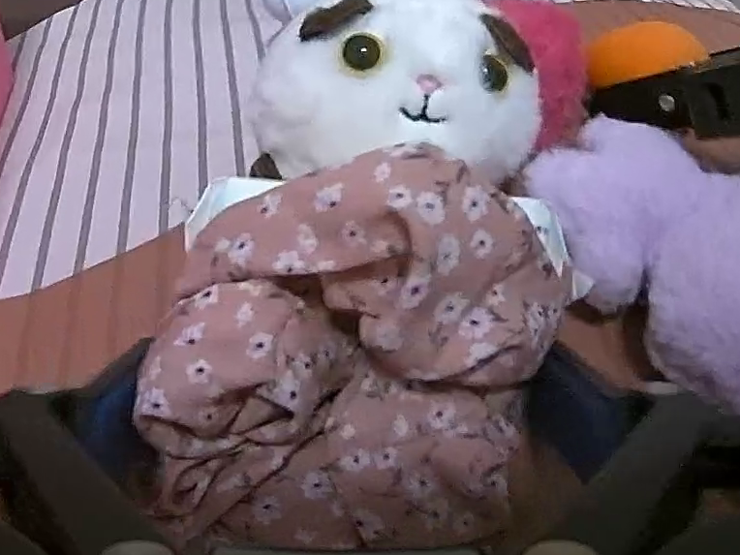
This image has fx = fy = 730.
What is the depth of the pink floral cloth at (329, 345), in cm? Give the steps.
Actual size ≈ 6.5 cm
Edges: (157, 337), (543, 356)
Size in pixels = √((543 − 157)² + (356 − 337)²) = 386 px
Depth = focal length × actual size ÷ size in pixels = 730 × 6.5 ÷ 386 = 12.3 cm
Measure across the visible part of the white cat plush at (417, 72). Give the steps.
Actual size ≈ 6.9 cm
Edges: (258, 69), (536, 75)
Size in pixels = √((536 − 258)² + (75 − 69)²) = 278 px
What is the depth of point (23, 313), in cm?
18.2
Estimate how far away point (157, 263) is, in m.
0.199
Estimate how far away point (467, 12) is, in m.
0.174
